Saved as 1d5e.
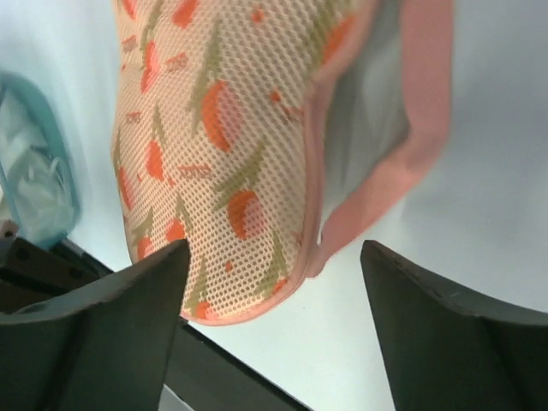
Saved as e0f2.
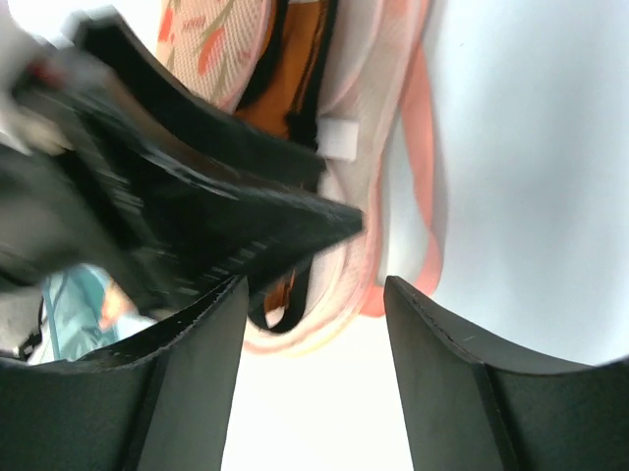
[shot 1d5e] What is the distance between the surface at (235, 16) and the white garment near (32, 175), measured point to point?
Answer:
16.0 inches
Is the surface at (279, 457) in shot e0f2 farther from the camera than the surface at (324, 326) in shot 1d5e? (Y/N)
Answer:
Y
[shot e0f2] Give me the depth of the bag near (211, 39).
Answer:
9.3 inches
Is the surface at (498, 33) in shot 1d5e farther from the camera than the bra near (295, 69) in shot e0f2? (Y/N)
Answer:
N
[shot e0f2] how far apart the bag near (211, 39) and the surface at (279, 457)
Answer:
12.6 inches
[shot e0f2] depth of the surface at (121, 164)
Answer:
4.5 inches
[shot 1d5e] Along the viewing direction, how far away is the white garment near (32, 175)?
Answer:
16.6 inches
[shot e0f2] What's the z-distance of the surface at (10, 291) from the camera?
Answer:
5.7 inches
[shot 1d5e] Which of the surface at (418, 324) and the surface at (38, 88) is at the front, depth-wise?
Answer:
the surface at (418, 324)
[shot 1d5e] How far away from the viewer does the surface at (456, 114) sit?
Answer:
5.8 inches
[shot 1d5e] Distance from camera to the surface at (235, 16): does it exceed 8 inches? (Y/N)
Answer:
N
